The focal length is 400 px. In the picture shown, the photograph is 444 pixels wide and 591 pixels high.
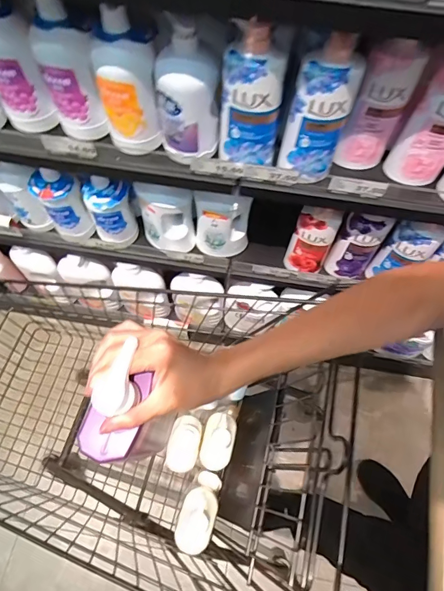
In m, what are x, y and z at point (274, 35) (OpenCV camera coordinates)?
(0.073, -0.361, 0.550)

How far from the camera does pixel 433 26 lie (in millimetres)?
420

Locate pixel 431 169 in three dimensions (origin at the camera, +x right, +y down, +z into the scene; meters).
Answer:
(0.348, -0.210, 0.658)

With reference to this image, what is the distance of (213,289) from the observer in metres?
1.096

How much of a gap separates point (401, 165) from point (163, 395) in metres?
0.568

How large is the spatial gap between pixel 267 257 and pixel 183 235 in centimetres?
23.3

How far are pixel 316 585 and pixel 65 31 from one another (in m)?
1.381

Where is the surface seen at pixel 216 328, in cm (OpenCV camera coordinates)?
(-1.6, 10.3, 122.1)

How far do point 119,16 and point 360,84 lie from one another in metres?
0.338

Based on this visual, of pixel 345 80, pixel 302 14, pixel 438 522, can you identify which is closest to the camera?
pixel 438 522

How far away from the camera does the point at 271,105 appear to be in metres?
0.566

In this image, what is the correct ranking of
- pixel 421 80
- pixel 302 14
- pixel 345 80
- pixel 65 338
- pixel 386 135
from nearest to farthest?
pixel 302 14
pixel 345 80
pixel 421 80
pixel 386 135
pixel 65 338

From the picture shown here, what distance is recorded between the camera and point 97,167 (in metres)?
0.699

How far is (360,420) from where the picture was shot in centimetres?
130.0

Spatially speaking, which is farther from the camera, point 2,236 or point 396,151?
point 2,236

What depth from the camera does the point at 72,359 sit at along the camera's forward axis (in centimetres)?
91.2

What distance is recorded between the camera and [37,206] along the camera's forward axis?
93.1cm

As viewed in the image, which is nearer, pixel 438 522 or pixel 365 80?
pixel 438 522

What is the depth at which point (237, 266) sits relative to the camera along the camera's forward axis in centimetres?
97.3

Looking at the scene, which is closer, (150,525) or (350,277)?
(150,525)

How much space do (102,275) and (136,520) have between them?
62.0cm

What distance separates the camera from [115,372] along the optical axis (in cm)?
34.2

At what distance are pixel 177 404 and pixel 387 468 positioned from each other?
3.665ft
